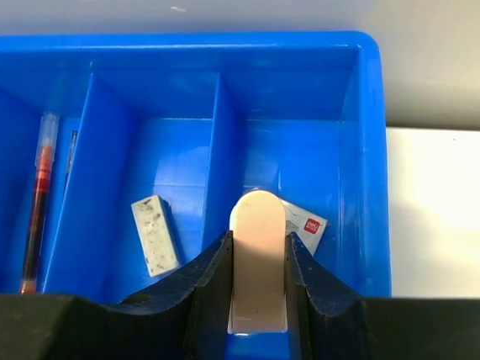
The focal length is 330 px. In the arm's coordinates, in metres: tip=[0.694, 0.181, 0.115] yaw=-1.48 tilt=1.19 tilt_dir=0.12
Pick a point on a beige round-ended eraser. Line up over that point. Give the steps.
Beige round-ended eraser: at (259, 225)
Spot straight below the gripper: (259, 240)
Offset right in the image ≈ 0.002 m
Offset up in the image ≈ 0.003 m
Image right, in the arm's axes = (cos(yaw), sin(yaw)) = (cos(-1.48), sin(-1.48)) = (0.091, -0.996)
Image up, in the arm's axes = (-sin(yaw), cos(yaw)) = (0.996, 0.091)
Move = offset right × image right + offset up × image up = 0.002 × (0.091, -0.996) + 0.003 × (0.996, 0.091) = (0.003, -0.002) m
Target = tip + move = (0.694, 0.181) + (0.003, -0.002) = (0.697, 0.179) m
Length of the move = √(0.003² + (-0.002)²) = 0.004 m
Lined up before moving (within 0.02 m)? 0.004 < 0.02, so yes
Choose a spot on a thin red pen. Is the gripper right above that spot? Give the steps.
Thin red pen: at (38, 209)
Spot straight below the gripper: (259, 240)
Offset right in the image ≈ -0.174 m
Offset up in the image ≈ 0.039 m
Image right, in the arm's axes = (cos(yaw), sin(yaw)) = (cos(-1.48), sin(-1.48)) = (0.091, -0.996)
Image up, in the arm's axes = (-sin(yaw), cos(yaw)) = (0.996, 0.091)
Move = offset right × image right + offset up × image up = -0.174 × (0.091, -0.996) + 0.039 × (0.996, 0.091) = (0.023, 0.177) m
Target = tip + move = (0.694, 0.181) + (0.023, 0.177) = (0.717, 0.358) m
Length of the move = √(0.023² + 0.177²) = 0.178 m
Lined up (within 0.02 m)? 0.178 ≥ 0.02, so no
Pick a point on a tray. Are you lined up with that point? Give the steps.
Tray: at (370, 166)
Spot straight below the gripper: (259, 240)
Offset right in the image ≈ 0.053 m
Offset up in the image ≈ 0.036 m
Image right, in the arm's axes = (cos(yaw), sin(yaw)) = (cos(-1.48), sin(-1.48)) = (0.091, -0.996)
Image up, in the arm's axes = (-sin(yaw), cos(yaw)) = (0.996, 0.091)
Move = offset right × image right + offset up × image up = 0.053 × (0.091, -0.996) + 0.036 × (0.996, 0.091) = (0.041, -0.050) m
Target = tip + move = (0.694, 0.181) + (0.041, -0.050) = (0.735, 0.131) m
Length of the move = √(0.041² + (-0.050)²) = 0.065 m
Lined up (within 0.02 m)? 0.065 ≥ 0.02, so no
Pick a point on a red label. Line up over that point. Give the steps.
Red label: at (307, 228)
Spot straight below the gripper: (259, 240)
Offset right in the image ≈ 0.022 m
Offset up in the image ≈ 0.020 m
Image right, in the arm's axes = (cos(yaw), sin(yaw)) = (cos(-1.48), sin(-1.48)) = (0.091, -0.996)
Image up, in the arm's axes = (-sin(yaw), cos(yaw)) = (0.996, 0.091)
Move = offset right × image right + offset up × image up = 0.022 × (0.091, -0.996) + 0.020 × (0.996, 0.091) = (0.022, -0.020) m
Target = tip + move = (0.694, 0.181) + (0.022, -0.020) = (0.716, 0.161) m
Length of the move = √(0.022² + (-0.020)²) = 0.030 m
Lined up before moving (within 0.02 m)? 0.030 ≥ 0.02, so no
